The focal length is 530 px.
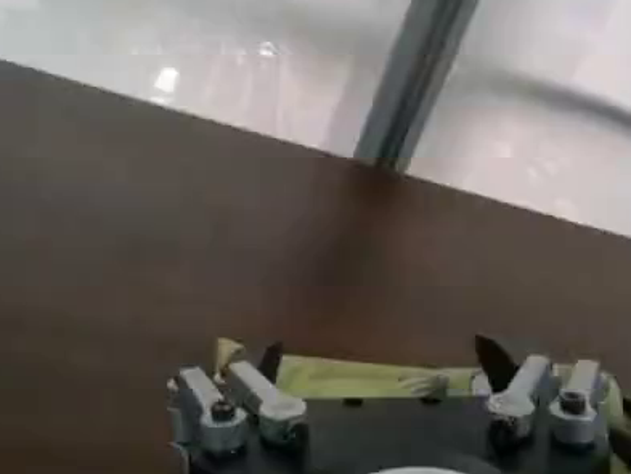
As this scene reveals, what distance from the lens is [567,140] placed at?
0.901m

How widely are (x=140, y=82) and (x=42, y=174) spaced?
0.395 m

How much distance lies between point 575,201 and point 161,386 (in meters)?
0.870

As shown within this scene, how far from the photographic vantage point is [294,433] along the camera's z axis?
131 mm

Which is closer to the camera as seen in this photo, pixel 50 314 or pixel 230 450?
pixel 230 450

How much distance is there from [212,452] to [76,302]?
0.292 metres

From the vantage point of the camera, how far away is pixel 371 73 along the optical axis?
0.842 metres

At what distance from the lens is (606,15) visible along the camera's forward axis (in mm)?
782

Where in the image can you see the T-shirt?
(360, 381)

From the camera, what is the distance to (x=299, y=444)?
0.425 feet

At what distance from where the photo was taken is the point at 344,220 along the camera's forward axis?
570 mm

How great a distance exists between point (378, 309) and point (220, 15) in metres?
0.545

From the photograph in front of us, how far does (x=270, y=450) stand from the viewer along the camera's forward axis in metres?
0.128

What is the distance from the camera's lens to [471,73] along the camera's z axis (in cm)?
84.7

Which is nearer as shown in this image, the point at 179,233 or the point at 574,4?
the point at 179,233

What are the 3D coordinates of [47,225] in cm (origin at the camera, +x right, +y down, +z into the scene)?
(-21.3, -0.9, 44.0)

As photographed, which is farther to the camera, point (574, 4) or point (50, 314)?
point (574, 4)

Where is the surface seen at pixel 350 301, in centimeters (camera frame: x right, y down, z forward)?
(3.2, 5.6, 46.4)
